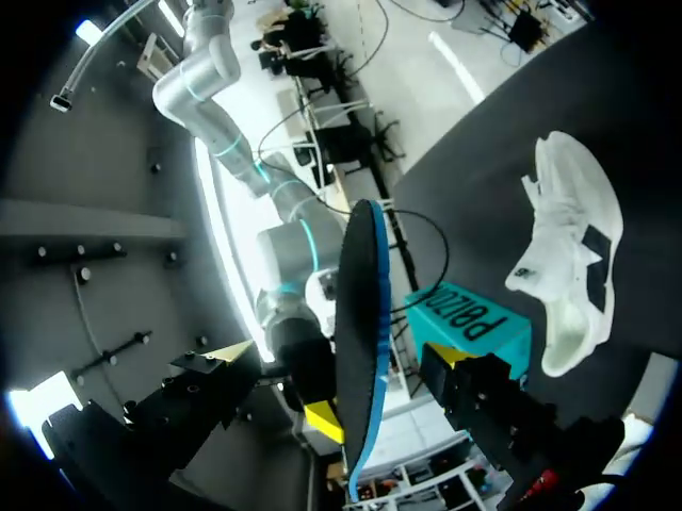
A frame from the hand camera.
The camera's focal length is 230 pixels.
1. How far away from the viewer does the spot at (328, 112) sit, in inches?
105.4 inches
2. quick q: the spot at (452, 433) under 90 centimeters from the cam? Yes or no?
No
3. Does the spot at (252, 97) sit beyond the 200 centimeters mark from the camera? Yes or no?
Yes
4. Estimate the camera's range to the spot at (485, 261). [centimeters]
43.8 centimeters
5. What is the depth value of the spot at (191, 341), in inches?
97.5 inches
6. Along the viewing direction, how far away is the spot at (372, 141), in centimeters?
213.6 centimeters
